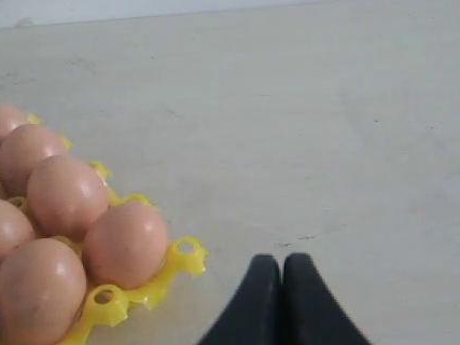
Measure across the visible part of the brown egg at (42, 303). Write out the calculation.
True size ≈ 4.5 cm
Opposite edges: (23, 245), (55, 343)
Size in pixels = √((55 − 23)² + (343 − 245)²) = 103 px
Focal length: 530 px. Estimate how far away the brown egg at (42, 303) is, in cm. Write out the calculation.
Distance from the camera = focal length × true size / size in pixels = 530 × 4.5 / 103 = 23.2 cm
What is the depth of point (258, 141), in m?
0.420
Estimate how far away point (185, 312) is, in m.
0.292
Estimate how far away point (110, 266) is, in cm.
25.2
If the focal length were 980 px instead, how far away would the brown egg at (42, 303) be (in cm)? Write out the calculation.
Distance from the camera = focal length × true size / size in pixels = 980 × 4.5 / 103 = 42.8 cm
